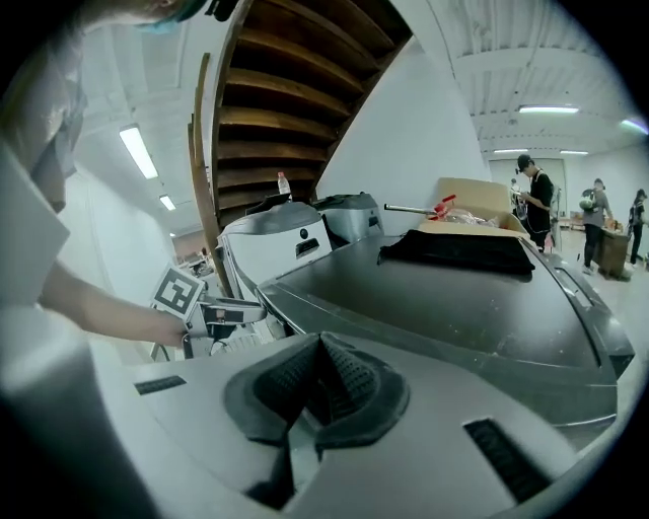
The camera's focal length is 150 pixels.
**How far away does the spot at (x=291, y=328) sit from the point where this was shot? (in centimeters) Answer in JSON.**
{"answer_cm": 21.0}

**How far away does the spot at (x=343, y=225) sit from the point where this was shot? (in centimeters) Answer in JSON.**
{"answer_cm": 116.7}

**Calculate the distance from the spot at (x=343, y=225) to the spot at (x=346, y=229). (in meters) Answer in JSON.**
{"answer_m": 0.039}

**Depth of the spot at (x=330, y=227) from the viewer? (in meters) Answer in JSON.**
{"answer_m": 1.251}

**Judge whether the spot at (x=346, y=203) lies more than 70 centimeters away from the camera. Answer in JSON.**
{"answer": true}

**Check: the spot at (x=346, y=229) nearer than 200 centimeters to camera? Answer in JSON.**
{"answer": true}

